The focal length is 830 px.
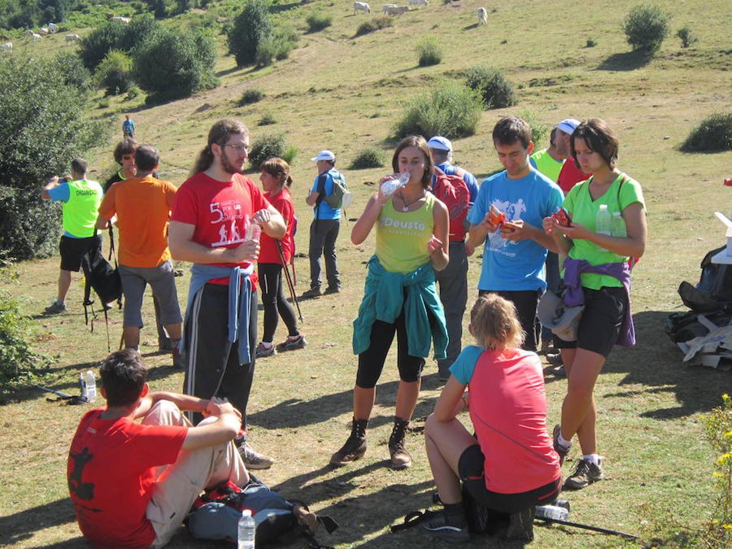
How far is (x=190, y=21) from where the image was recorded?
7181 centimetres

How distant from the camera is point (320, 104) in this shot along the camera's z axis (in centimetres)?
3344

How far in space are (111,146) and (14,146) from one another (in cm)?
1753

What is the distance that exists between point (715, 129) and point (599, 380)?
1505cm

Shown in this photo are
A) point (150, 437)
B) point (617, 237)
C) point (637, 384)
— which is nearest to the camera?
point (150, 437)

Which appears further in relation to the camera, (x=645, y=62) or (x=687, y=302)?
(x=645, y=62)

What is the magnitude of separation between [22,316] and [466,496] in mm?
5002

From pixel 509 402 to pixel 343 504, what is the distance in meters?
1.28

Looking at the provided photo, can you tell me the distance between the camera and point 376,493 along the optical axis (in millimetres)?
4789

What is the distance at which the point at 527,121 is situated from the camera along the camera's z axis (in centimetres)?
2219

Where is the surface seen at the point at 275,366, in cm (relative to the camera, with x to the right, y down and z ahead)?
(-84, 86, 773)

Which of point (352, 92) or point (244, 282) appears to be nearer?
point (244, 282)

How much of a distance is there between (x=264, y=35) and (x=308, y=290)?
43.0 metres

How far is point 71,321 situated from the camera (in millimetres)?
9820

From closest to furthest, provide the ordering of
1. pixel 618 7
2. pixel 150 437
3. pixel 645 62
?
pixel 150 437, pixel 645 62, pixel 618 7

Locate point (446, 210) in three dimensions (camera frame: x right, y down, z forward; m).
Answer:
(0.49, -0.39, 5.11)

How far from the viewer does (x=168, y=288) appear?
738 centimetres

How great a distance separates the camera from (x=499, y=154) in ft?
16.4

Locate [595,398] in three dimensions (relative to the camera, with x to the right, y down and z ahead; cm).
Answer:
(172, 93, 625)

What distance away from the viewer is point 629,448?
17.2ft

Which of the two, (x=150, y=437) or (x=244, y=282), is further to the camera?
(x=244, y=282)

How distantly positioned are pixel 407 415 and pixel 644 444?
1.54m

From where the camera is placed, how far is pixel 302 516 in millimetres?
4098
